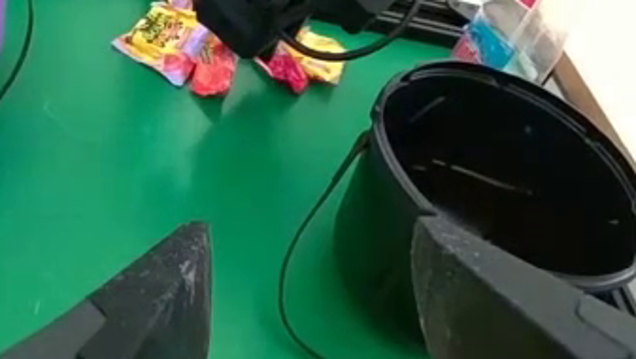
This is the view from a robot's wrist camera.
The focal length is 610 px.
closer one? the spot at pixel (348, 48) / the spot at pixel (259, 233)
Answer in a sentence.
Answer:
That's the spot at pixel (259, 233).
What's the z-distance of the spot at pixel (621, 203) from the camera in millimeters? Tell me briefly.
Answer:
411 mm from the camera.
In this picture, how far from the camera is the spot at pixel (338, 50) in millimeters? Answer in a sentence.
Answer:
The depth is 621 mm.
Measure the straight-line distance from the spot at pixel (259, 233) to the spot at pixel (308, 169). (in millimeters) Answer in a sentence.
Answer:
My estimate is 85 mm.
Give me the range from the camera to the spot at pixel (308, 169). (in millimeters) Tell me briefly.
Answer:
Around 508 mm.
